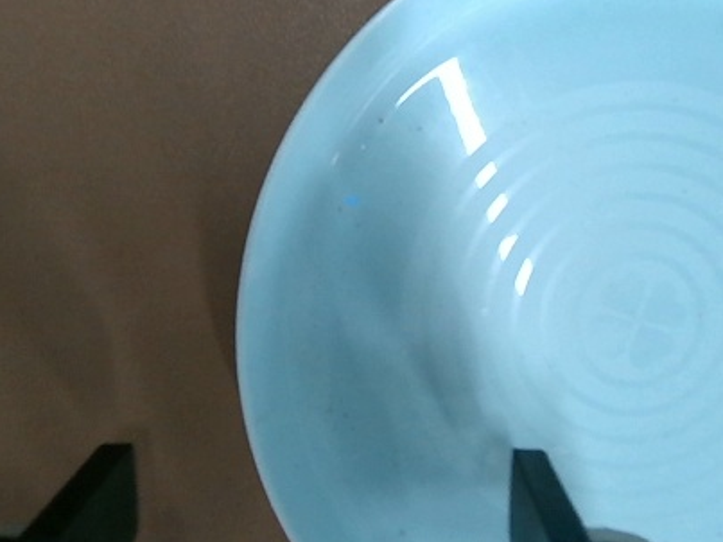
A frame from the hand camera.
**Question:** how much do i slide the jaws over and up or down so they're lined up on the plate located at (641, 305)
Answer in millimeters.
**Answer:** Right: 73 mm, then up: 39 mm.

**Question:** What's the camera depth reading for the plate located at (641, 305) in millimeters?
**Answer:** 163 mm.

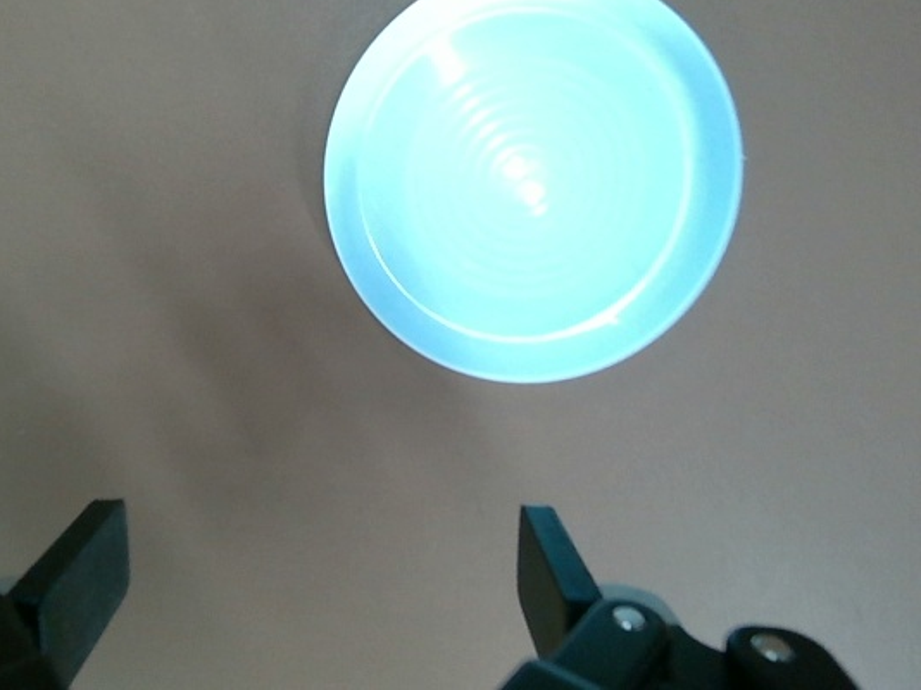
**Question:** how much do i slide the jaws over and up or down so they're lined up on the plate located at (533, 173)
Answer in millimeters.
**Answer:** Right: 86 mm, then up: 91 mm.

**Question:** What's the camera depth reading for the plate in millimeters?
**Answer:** 308 mm.

